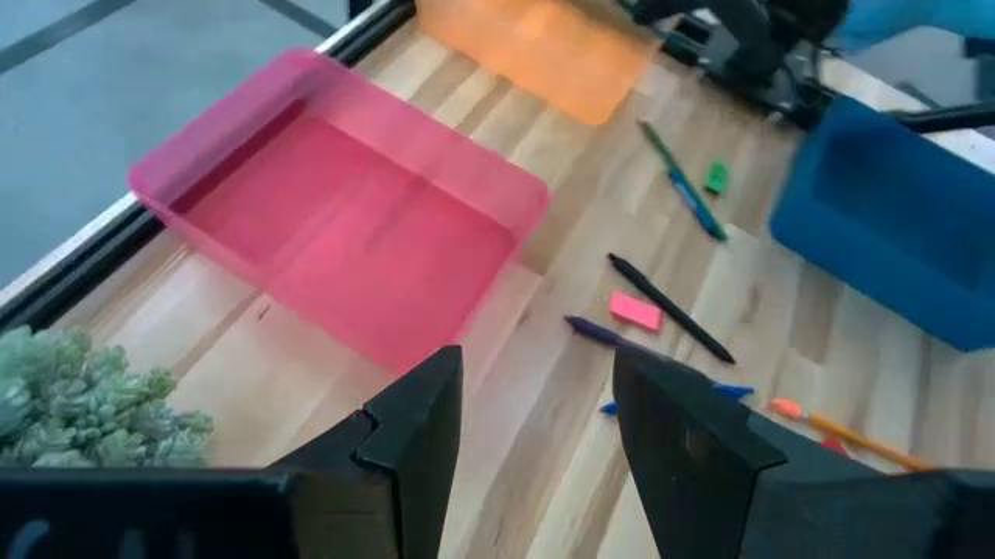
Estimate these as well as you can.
Name the side of the pink eraser at pixel (627, 308) where the orange pencil at pixel (785, 406) isn't, left or right.
=> Left
If this photo were turned upside down, which would then appear lower in it: the orange pencil at pixel (785, 406) or the black pen at pixel (641, 281)?
=> The black pen
Would the orange pencil at pixel (785, 406) survive a crop that discards the right half of the image?
=> No
If this photo were rotated 180 degrees, which would then sit nearer the bottom edge, the pink eraser at pixel (627, 308) or the orange pencil at pixel (785, 406)?
=> The pink eraser
